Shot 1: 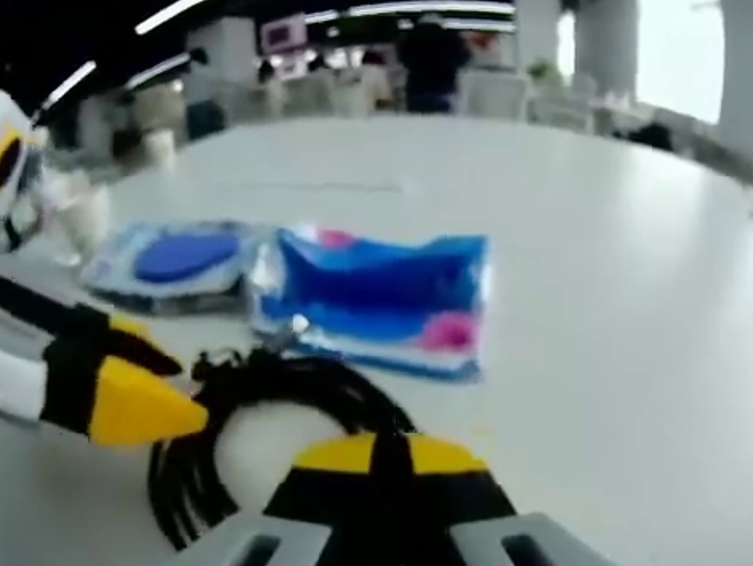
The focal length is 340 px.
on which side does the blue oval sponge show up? left
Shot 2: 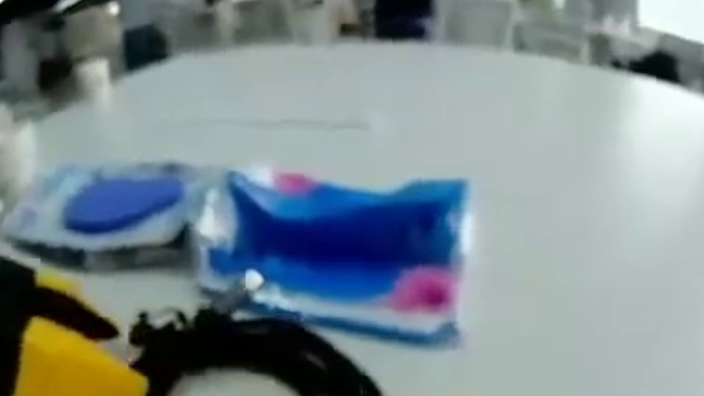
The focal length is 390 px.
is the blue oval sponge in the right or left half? left
